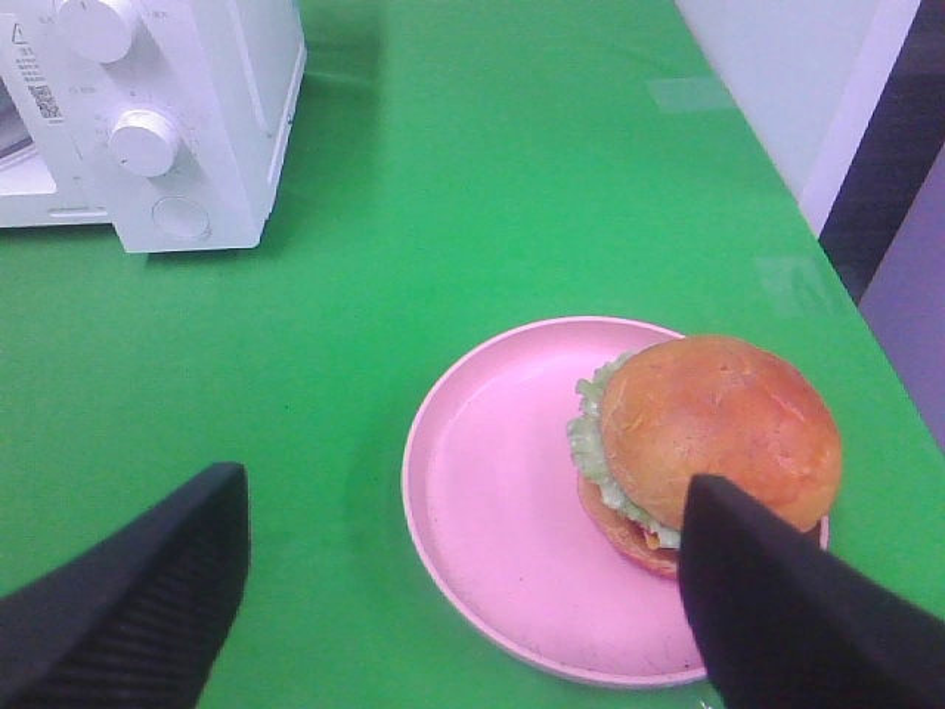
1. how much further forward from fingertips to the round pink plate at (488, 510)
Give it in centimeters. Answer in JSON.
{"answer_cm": 23.0}
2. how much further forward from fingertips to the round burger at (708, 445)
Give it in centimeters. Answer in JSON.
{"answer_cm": 16.9}
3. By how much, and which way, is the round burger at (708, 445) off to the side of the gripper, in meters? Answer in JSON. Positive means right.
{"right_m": 0.102}
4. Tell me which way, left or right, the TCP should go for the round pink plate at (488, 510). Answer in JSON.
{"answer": "right"}
